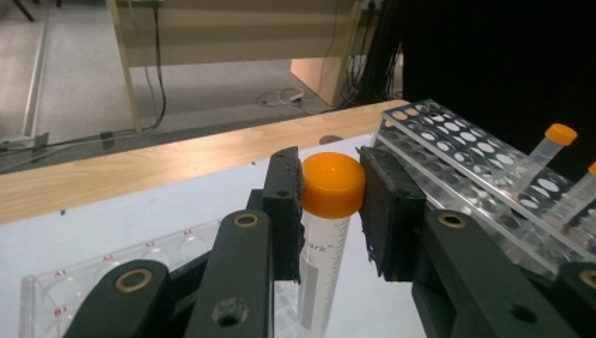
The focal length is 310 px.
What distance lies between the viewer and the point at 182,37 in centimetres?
130.4

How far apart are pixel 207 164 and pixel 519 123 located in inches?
39.85

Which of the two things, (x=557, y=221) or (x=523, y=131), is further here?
(x=523, y=131)

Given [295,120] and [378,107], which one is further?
[378,107]

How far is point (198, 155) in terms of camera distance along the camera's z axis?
41.0 cm

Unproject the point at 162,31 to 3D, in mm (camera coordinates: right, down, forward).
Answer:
(-558, -566, 1250)

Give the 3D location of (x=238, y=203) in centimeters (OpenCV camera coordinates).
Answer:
(-6.4, 3.7, 32.8)

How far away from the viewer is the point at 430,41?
124.9cm

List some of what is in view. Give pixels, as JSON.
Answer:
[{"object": "clear tube", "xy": [321, 269]}]

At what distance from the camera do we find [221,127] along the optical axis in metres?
1.643

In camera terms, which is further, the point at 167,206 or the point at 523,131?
the point at 523,131

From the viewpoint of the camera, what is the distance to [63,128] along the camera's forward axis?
1444 millimetres

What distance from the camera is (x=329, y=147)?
436 mm

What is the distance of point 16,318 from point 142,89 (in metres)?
1.769

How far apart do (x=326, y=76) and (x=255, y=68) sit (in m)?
0.684

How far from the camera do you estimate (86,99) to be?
1.665 m

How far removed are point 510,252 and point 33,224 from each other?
456 mm

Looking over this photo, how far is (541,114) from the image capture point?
2.964 feet
